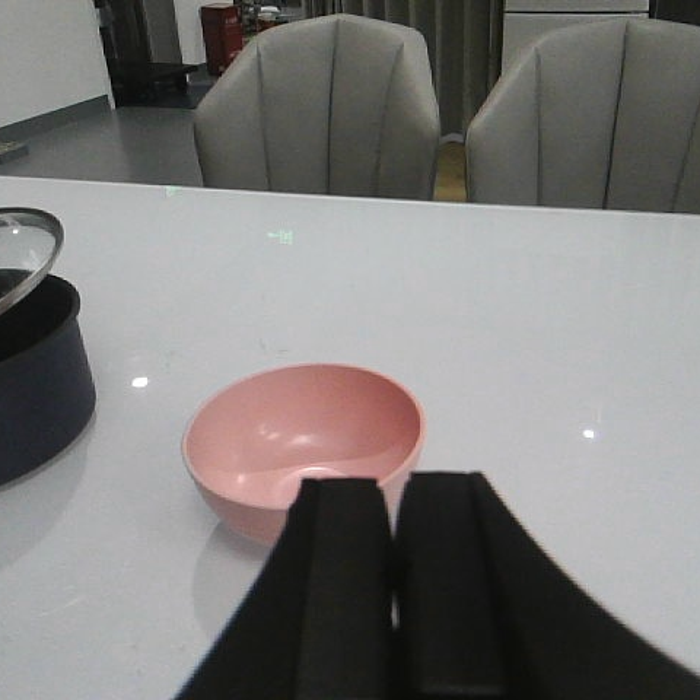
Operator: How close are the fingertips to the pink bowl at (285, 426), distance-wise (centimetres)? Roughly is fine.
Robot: 34
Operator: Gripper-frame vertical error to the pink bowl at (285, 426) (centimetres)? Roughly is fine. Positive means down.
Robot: 14
